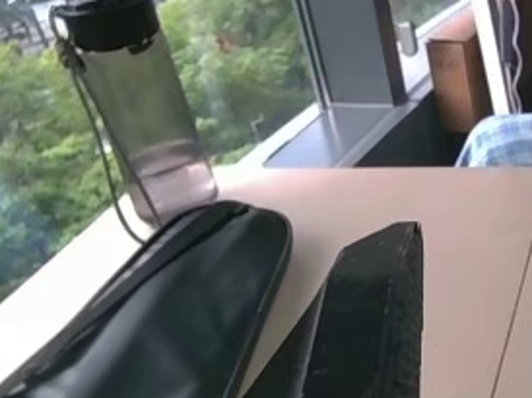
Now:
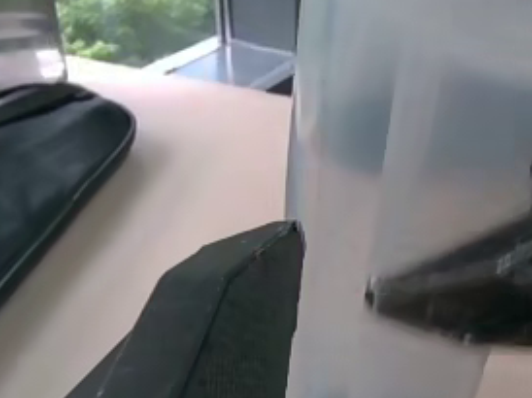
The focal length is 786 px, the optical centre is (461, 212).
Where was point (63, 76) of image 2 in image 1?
[214, 190]
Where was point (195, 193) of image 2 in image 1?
hidden
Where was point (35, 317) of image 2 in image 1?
out of view
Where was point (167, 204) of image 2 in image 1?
hidden
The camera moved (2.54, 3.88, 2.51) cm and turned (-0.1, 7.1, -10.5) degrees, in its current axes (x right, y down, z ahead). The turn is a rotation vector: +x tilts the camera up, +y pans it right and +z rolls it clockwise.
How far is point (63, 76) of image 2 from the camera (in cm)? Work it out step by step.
Match in image 1: (214, 190)
Lens distortion: too large to triangulate
Estimated depth ≈ 56.0 cm
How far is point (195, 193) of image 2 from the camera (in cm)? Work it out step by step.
Match in image 1: hidden, so can't triangulate
Estimated depth ≈ 46.8 cm
